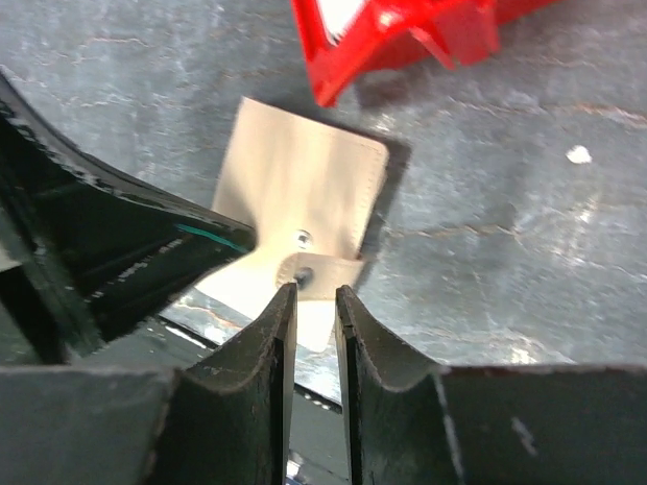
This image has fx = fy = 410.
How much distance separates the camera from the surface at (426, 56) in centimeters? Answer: 16.5
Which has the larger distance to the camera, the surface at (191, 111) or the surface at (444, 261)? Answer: surface at (191, 111)
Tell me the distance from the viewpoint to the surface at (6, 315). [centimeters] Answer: 11.7
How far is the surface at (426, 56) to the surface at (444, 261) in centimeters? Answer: 8.5
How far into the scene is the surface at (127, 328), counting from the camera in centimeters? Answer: 16.0
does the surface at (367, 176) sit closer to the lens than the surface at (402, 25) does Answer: No.
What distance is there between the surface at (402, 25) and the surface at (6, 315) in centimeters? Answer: 13.4
